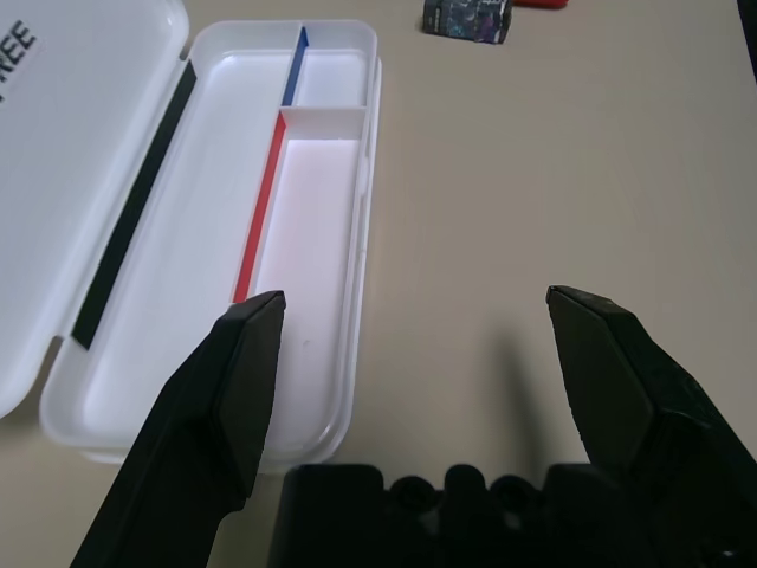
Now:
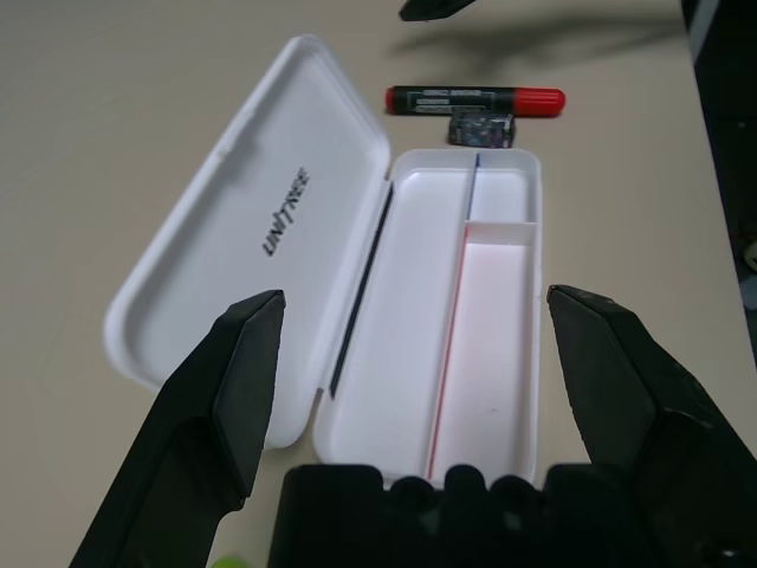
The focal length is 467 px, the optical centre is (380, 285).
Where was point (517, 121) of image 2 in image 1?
[511, 7]
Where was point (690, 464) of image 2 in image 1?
on the gripper
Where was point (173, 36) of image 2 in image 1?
out of view
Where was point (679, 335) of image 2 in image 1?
[722, 298]
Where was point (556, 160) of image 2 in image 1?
[563, 59]
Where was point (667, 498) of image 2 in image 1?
on the gripper
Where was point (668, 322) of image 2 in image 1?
[708, 280]
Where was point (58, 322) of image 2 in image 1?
out of view
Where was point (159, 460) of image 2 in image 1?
on the gripper
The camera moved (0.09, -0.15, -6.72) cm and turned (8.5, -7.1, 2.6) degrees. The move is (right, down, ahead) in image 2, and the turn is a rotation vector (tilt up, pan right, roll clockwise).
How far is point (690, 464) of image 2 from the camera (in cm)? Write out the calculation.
In image 1: it moves with the camera, so can't triangulate
Depth ≈ 7.0 cm
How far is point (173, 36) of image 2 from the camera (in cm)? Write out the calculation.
In image 1: out of view, so can't triangulate
Depth ≈ 51.5 cm
